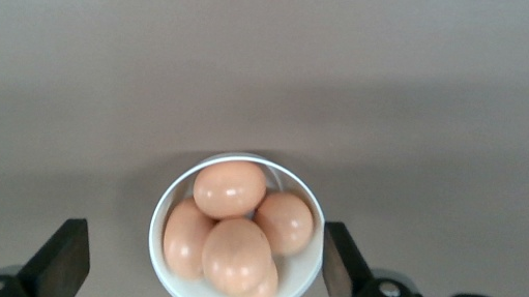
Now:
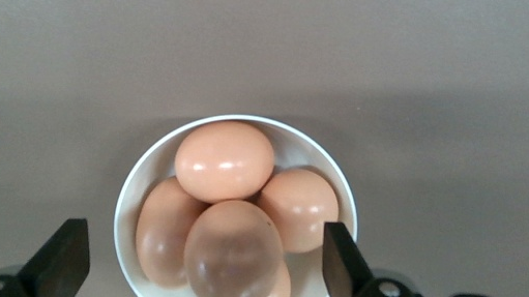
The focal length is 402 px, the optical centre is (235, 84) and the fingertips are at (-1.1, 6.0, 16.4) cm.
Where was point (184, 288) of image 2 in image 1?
[201, 280]
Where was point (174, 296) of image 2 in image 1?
[193, 286]
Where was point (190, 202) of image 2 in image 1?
[204, 218]
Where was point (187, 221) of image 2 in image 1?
[203, 233]
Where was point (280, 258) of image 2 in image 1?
[269, 259]
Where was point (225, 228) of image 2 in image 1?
[230, 238]
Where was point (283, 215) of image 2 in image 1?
[272, 228]
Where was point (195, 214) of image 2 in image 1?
[208, 228]
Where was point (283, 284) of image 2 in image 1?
[272, 277]
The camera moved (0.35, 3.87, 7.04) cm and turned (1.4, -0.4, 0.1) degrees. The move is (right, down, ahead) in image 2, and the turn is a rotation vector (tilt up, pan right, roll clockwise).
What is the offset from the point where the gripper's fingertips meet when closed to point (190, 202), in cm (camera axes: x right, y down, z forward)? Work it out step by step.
In image 1: (204, 218)
Lens distortion: small
Corrected for the turn = (204, 218) rotated by (-1.4, 0.4, -0.1) degrees = (207, 229)
Disparity in y = 229 - 202 = 27 px
Pixels from centre = 229 - 84 = 145 px
Depth = (focal length * move down - pixels from centre * move ahead) / disparity = (402 * 3.87 - 145 * 7.04) / 27 = (1555.74 - 1020.8) / 27 = 534.94 / 27 = 19.8 cm
Right of the camera = (x - centre x) * depth / focal length = (190 - 235) * 19.8 / 402 = -2.2 cm
Down from the camera = (y - centre y) * depth / focal length = (202 - 84) * 19.8 / 402 = 5.8 cm
From the fingertips = (right, down, depth) - fingertips = (-2.2, 5.8, 19.8) - (-1.1, 6.0, 16.4) = (-1.1, -0.2, 3.4) cm
Between the fingers? no
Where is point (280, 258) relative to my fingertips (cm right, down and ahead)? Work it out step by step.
In image 1: (269, 259)
Lens distortion: small
Corrected for the turn = (269, 259) rotated by (-1.4, 0.4, -0.1) degrees = (273, 271)
Disparity in y = 271 - 258 = 13 px
Pixels from centre = 271 - 84 = 187 px
Depth = (focal length * move down - pixels from centre * move ahead) / disparity = (402 * 3.87 - 187 * 7.04) / 13 = (1555.74 - 1316.48) / 13 = 239.26 / 13 = 18.4 cm
Right of the camera = (x - centre x) * depth / focal length = (280 - 235) * 18.4 / 402 = 2.1 cm
Down from the camera = (y - centre y) * depth / focal length = (258 - 84) * 18.4 / 402 = 8.0 cm
From the fingertips = (right, down, depth) - fingertips = (2.1, 8.0, 18.4) - (-1.1, 6.0, 16.4) = (3.2, 2.0, 2.0) cm
Between the fingers? no
